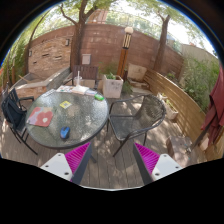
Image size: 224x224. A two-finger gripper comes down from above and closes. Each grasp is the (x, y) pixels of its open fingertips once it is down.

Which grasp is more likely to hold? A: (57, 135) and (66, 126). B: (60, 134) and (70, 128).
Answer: B

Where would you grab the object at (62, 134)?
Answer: [[60, 133], [70, 134]]

